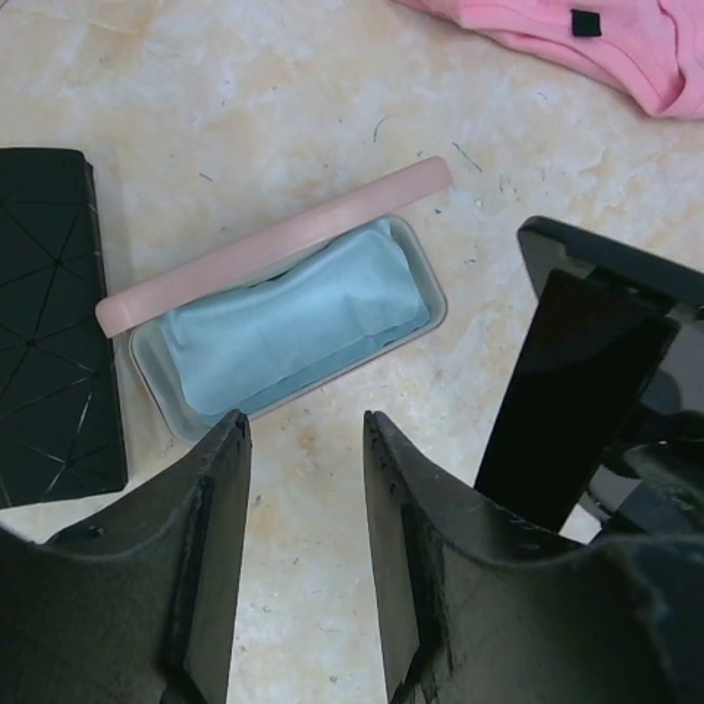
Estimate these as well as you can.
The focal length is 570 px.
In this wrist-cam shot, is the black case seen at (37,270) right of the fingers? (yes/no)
No
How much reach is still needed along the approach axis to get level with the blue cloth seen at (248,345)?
11.4 cm
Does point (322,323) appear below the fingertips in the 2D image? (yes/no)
No
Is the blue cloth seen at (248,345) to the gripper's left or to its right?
Left
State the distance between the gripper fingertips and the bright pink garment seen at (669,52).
35.6 cm
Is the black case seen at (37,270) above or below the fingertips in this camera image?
Above
